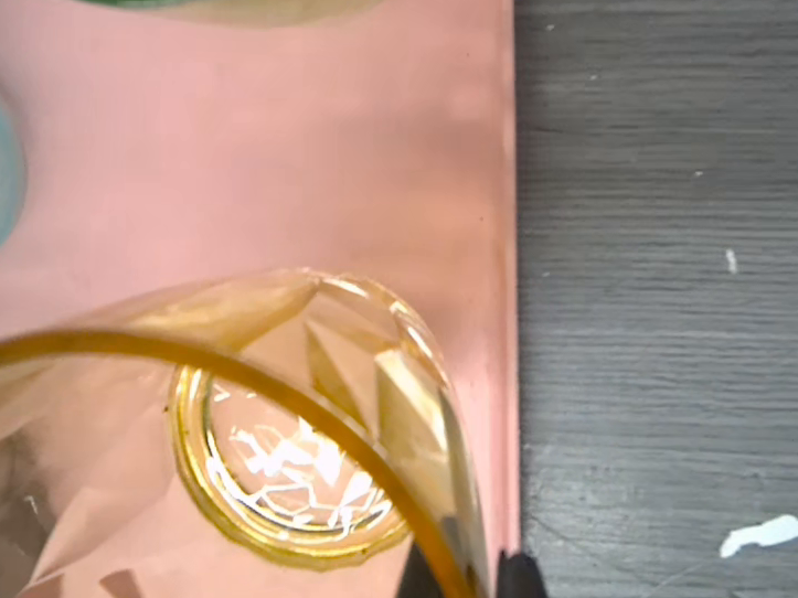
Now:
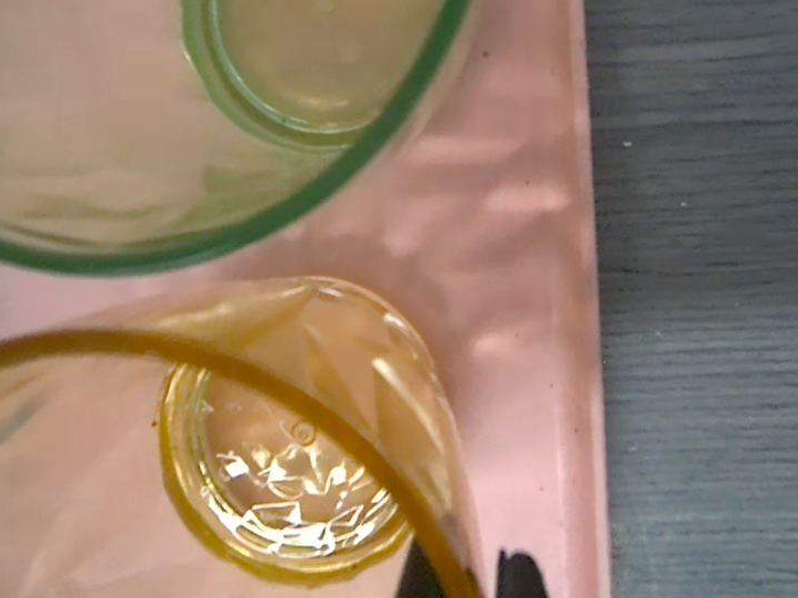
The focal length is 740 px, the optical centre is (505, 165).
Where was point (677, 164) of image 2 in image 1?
[589, 45]
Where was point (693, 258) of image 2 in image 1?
[599, 122]
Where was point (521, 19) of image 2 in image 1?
out of view
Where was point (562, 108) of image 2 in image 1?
out of view
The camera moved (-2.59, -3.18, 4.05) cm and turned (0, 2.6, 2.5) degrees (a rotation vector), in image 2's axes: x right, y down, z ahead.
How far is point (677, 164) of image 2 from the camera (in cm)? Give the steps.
In image 1: (589, 45)
Lens distortion: small, but non-square pixels can throw off triangulation
Depth ≈ 16.6 cm
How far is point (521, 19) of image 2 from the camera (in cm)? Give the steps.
In image 1: out of view, so can't triangulate
Depth ≈ 16.4 cm
